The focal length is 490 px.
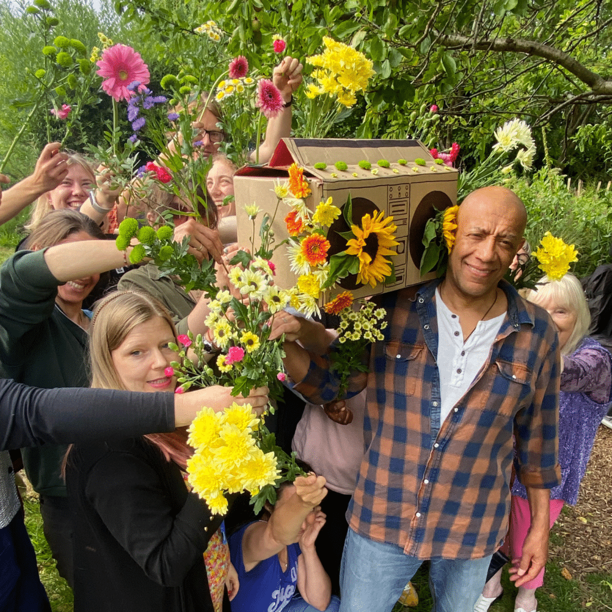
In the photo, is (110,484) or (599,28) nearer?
(110,484)

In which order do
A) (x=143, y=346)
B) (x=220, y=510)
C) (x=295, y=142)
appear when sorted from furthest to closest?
(x=143, y=346)
(x=295, y=142)
(x=220, y=510)

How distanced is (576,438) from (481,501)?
1034 millimetres

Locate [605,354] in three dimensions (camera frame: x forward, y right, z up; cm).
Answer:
(222, 135, -22)

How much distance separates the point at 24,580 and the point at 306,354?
3.80 feet

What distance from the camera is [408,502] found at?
61.6 inches

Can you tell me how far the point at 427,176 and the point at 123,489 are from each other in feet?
3.73

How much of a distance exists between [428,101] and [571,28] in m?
2.43

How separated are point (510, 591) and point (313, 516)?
5.22 feet

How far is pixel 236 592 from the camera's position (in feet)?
5.58

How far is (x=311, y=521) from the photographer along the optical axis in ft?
5.56

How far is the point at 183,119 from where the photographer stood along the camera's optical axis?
1.15m

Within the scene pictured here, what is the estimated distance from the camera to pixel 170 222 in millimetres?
1176

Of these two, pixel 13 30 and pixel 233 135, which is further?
pixel 13 30

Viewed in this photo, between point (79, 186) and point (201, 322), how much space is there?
1.53 m

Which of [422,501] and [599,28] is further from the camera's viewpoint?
[599,28]

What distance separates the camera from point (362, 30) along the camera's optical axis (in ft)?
7.04

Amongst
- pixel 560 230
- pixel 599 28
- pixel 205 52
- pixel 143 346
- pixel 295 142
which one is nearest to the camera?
pixel 295 142

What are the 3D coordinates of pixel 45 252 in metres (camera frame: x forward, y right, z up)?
(1.32, -0.70, 0.14)

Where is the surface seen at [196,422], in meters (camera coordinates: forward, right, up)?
(1.00, -0.22, -0.24)

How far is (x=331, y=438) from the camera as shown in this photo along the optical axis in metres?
1.82

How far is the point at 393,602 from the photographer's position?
5.50 ft

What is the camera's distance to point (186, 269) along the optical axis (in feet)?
3.59
